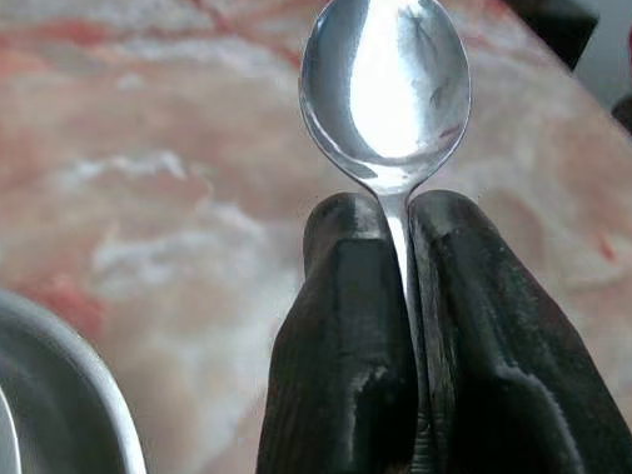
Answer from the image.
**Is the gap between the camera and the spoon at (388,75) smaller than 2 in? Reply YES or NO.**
NO

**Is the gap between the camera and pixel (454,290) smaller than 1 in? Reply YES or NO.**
NO

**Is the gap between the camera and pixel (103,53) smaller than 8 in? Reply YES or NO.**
NO

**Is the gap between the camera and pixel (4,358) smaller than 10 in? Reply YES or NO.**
YES

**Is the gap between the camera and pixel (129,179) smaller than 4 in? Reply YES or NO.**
NO

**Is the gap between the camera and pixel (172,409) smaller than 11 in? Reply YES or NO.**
YES

